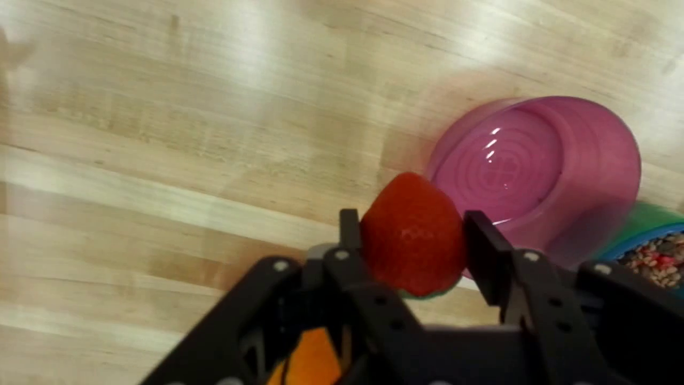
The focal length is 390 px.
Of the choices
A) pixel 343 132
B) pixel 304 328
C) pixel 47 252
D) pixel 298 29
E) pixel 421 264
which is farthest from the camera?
pixel 47 252

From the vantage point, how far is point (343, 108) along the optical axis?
0.783 ft

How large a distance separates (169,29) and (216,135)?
0.063 metres

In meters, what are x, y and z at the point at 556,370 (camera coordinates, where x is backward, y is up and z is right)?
(-0.072, -0.032, 0.039)

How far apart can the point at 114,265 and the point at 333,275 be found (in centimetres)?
23.9

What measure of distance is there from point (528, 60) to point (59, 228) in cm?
32.3

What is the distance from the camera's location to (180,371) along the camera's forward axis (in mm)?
79

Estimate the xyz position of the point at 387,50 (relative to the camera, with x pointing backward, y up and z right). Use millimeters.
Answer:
(-224, 82, 26)

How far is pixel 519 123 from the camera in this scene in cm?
24.3

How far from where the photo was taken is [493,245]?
135 millimetres

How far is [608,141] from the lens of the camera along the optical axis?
236 mm

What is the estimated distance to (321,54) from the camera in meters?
0.224

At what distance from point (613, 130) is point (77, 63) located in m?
0.309

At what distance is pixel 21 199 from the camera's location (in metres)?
0.259

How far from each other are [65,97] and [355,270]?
0.712 feet

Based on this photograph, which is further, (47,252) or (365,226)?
(47,252)

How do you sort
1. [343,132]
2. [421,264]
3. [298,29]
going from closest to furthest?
[421,264] → [298,29] → [343,132]

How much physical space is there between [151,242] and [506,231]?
0.824ft

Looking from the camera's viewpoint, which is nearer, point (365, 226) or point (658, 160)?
point (365, 226)

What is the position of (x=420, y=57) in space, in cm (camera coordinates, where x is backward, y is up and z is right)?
(-22.7, 7.9, 4.5)

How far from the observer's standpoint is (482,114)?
9.02 inches

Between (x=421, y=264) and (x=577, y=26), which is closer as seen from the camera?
(x=421, y=264)

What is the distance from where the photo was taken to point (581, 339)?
0.269 ft
